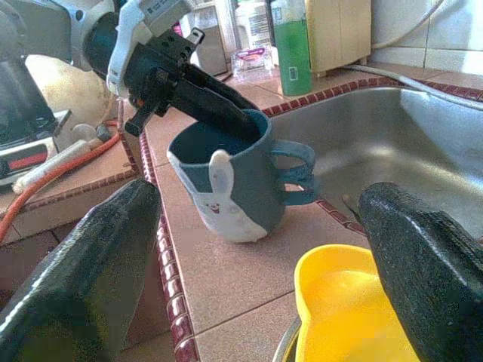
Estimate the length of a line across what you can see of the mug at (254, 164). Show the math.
Real size ≈ 8.6 cm
Opposite edges: (193, 200), (295, 142)
Apparent size = sqrt((295 - 193)^2 + (200 - 142)^2) = 117 px
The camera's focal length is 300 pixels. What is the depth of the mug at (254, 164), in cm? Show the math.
Distance = focal length * real size / apparent size = 300 * 8.6 / 117 = 22.1 cm
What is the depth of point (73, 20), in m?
0.233
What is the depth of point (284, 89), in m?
0.602
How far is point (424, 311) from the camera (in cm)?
6.7
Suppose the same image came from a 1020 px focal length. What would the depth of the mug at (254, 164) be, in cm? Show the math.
Distance = focal length * real size / apparent size = 1020 * 8.6 / 117 = 75.0 cm
